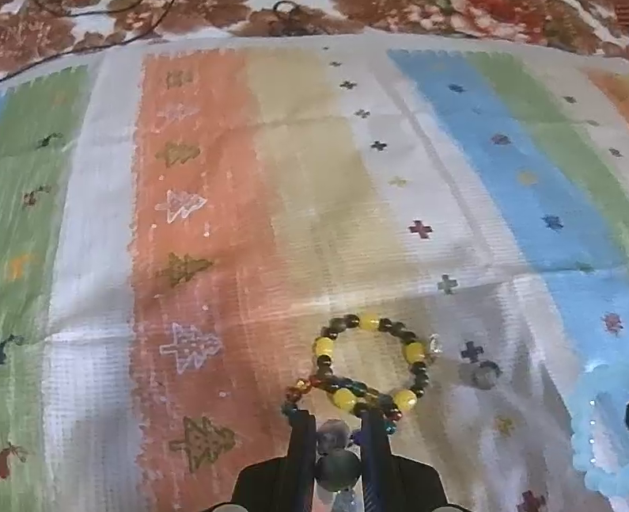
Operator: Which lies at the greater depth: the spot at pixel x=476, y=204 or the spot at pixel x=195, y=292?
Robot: The spot at pixel x=476, y=204.
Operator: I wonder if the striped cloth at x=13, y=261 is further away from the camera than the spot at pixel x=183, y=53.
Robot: No.
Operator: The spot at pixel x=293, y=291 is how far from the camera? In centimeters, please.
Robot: 35.0 centimetres.
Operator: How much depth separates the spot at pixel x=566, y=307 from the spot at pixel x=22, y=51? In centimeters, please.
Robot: 22.7 centimetres.
